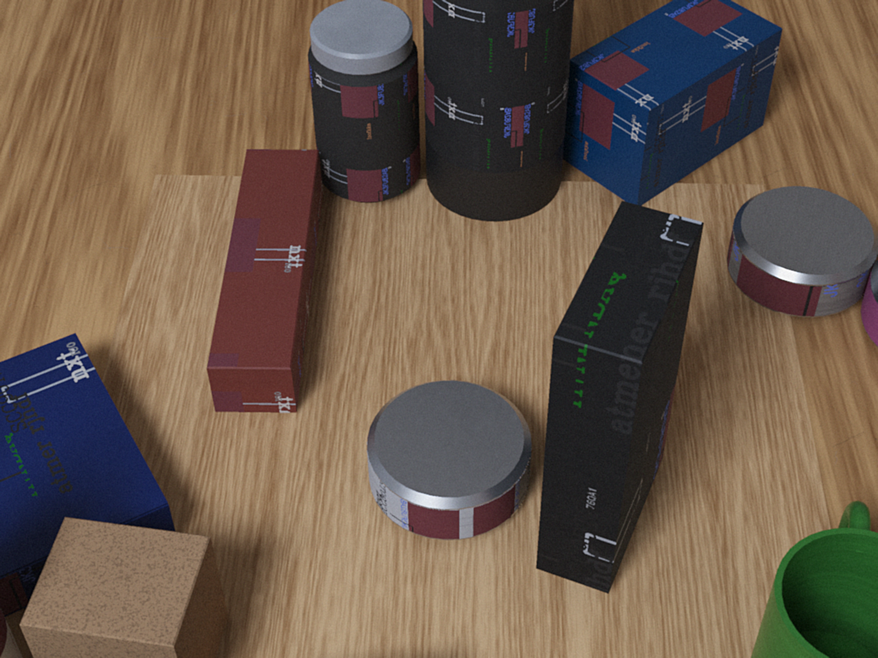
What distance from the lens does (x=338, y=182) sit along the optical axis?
2.892 ft

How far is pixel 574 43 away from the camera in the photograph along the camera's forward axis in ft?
3.33

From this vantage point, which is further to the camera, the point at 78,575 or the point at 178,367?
the point at 178,367

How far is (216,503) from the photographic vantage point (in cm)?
73.4

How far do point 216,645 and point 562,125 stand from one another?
1.254 ft

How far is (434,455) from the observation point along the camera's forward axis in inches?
27.96

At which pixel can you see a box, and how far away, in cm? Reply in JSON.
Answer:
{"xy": [668, 95], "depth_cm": 84.0}

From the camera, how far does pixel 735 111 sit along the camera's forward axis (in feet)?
2.97

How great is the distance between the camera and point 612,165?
0.88m

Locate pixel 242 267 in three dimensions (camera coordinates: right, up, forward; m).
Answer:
(-0.113, 0.035, 0.801)

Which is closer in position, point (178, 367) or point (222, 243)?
point (178, 367)

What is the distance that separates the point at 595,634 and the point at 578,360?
0.17 metres

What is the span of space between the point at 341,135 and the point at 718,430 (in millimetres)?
288

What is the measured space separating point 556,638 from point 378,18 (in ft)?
1.25

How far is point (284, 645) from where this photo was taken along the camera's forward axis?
2.218ft

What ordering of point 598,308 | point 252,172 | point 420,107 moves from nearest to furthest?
1. point 598,308
2. point 252,172
3. point 420,107

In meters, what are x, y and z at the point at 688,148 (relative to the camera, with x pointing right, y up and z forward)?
(0.159, 0.115, 0.890)

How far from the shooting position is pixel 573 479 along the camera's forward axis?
0.64 metres
